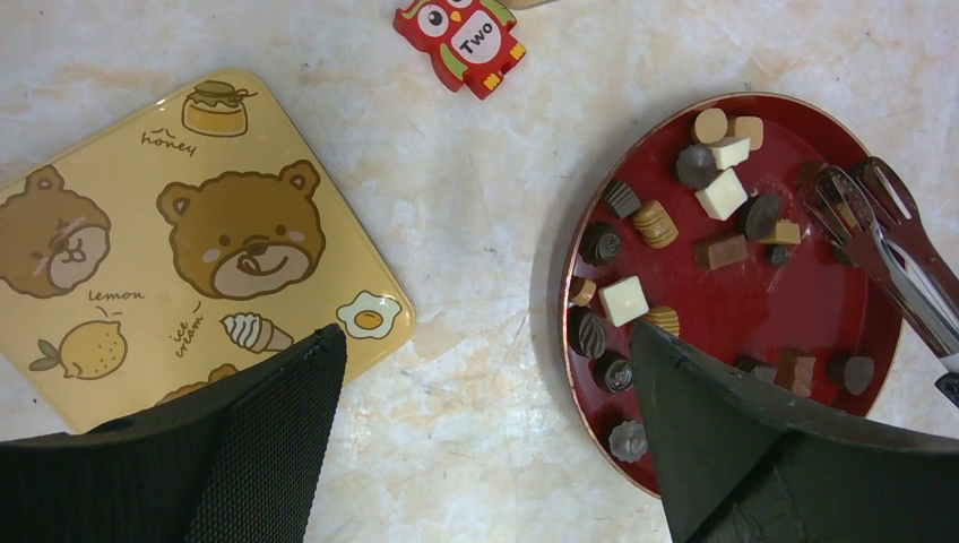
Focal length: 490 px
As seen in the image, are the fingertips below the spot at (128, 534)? No
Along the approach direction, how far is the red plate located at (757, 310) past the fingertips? 14.0 cm
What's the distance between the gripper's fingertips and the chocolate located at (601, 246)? 18.9 cm
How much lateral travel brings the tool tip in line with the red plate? Right: 21.0 cm
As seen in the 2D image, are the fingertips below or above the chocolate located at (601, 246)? Below
